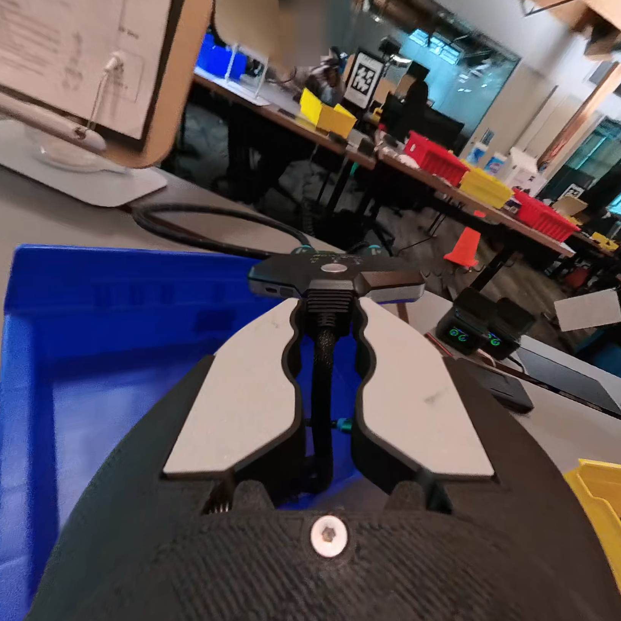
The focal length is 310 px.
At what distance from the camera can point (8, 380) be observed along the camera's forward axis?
19.8 centimetres

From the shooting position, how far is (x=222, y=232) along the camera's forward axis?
0.512m

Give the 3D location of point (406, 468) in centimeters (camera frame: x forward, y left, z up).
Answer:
(6.3, -2.1, -3.4)

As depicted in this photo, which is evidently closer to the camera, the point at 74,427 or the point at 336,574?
the point at 336,574

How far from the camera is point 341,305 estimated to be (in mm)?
134

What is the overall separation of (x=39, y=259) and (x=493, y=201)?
6.294 ft

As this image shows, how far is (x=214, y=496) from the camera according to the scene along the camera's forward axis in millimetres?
60

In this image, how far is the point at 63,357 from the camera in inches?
10.63

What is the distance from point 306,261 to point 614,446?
67.5 centimetres

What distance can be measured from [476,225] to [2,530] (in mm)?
1955

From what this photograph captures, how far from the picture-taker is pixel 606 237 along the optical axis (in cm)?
423.6

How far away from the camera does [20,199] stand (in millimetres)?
396

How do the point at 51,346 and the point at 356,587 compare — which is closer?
the point at 356,587

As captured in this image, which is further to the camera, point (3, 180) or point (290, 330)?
point (3, 180)

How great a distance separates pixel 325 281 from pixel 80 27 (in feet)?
1.370

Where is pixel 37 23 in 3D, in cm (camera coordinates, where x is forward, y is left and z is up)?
(34.1, 27.2, 28.8)

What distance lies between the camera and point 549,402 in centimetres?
51.3
